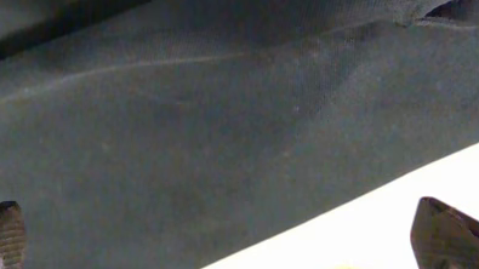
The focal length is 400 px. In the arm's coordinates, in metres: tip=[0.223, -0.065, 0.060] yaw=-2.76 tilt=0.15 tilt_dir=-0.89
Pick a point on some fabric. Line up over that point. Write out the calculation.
Fabric: pixel (176, 127)
Going straight down, the gripper lands at: (223, 121)
Error right in the picture ~ -0.020 m
Error up in the picture ~ -0.004 m
Picture right, in the arm's axes = (cos(yaw), sin(yaw)) = (cos(-2.76), sin(-2.76)) = (-0.928, -0.372)
Picture up, in the arm's axes = (-sin(yaw), cos(yaw)) = (0.372, -0.928)
Move = error right * picture right + error up * picture up = -0.020 * (-0.928, -0.372) + (-0.004) * (0.372, -0.928) = (0.017, 0.011) m
New position = tip + move = (0.223, -0.065) + (0.017, 0.011) = (0.240, -0.054) m
Distance to move = sqrt(0.017**2 + 0.011**2) = 0.02025 m
Lined up before moving (within 0.02 m)? 0.02025 >= 0.02, so no
